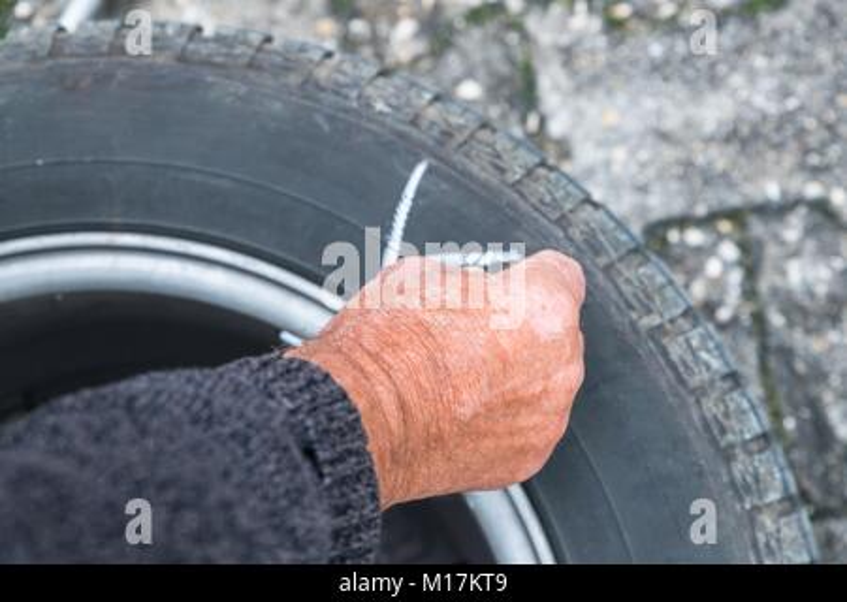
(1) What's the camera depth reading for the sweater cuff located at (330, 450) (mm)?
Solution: 778 millimetres.
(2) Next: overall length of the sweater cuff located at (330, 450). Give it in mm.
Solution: 88 millimetres.
